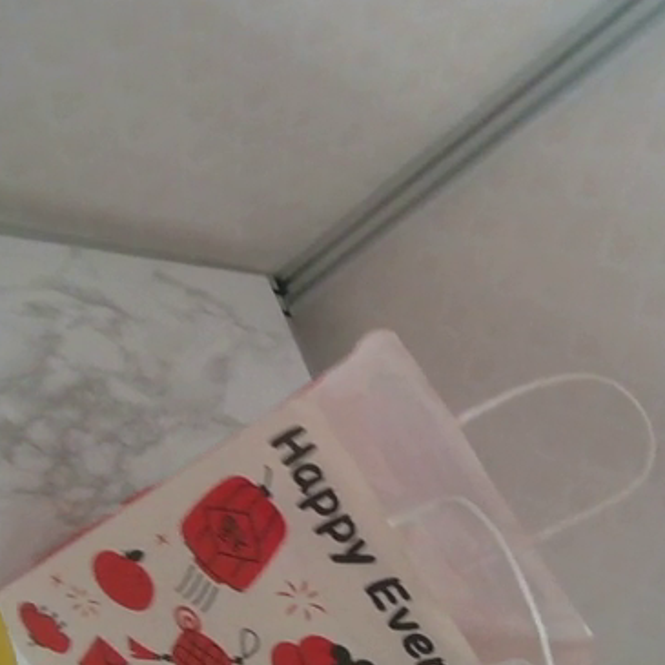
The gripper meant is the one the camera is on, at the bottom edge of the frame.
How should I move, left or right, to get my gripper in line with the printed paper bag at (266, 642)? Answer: Left.
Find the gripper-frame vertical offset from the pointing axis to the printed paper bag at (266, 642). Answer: Down: 18.6 centimeters.
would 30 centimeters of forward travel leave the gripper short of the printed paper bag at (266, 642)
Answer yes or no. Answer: No.
